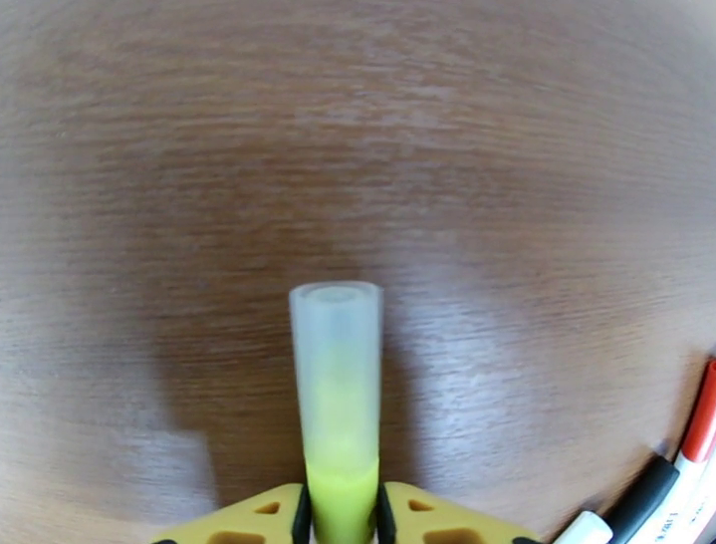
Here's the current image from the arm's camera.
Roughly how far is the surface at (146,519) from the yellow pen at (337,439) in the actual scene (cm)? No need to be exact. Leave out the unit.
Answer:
6
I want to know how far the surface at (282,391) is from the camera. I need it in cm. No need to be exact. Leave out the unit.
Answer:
8
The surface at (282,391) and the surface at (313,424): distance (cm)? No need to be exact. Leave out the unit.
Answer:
1
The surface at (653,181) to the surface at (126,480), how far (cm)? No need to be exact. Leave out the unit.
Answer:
15
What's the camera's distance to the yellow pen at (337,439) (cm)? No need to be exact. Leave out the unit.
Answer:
7
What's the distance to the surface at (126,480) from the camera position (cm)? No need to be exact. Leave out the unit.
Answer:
8
